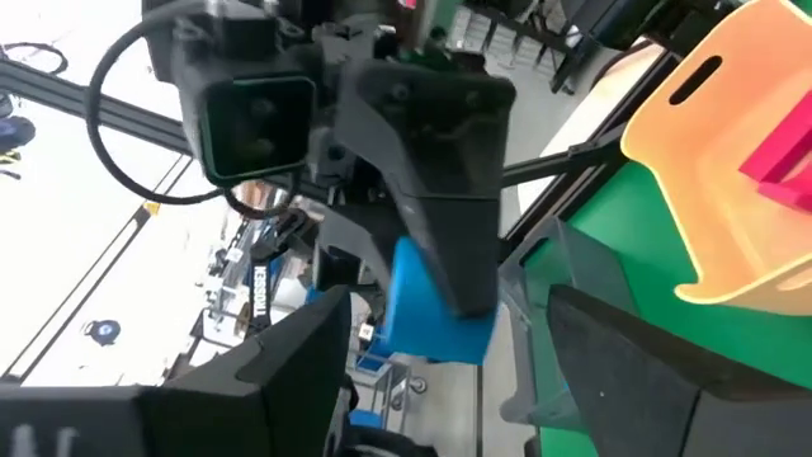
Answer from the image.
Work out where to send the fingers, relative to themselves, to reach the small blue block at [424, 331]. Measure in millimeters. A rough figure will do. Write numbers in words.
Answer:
Left six millimetres, down fourteen millimetres and forward four millimetres.
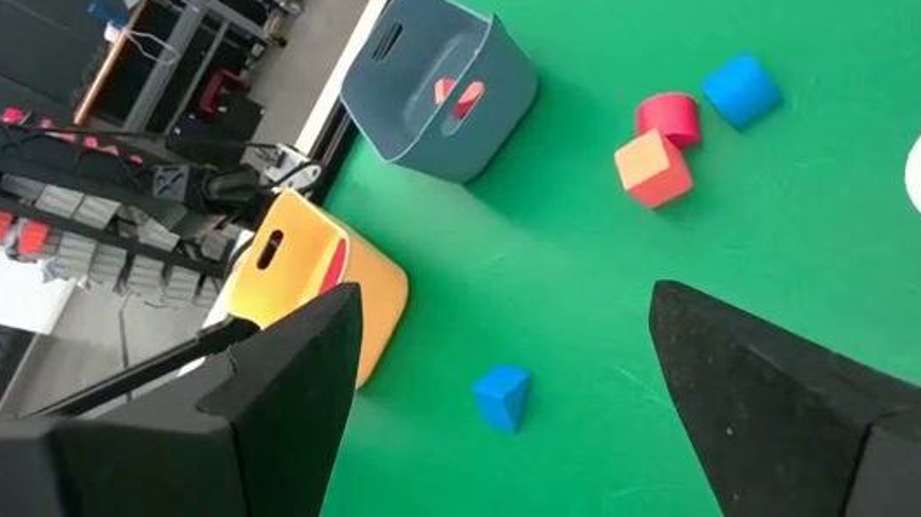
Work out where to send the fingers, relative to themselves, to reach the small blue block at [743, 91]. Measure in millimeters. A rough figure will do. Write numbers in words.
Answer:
Right one hundred fifty-two millimetres, up seven millimetres and forward two hundred sixteen millimetres.
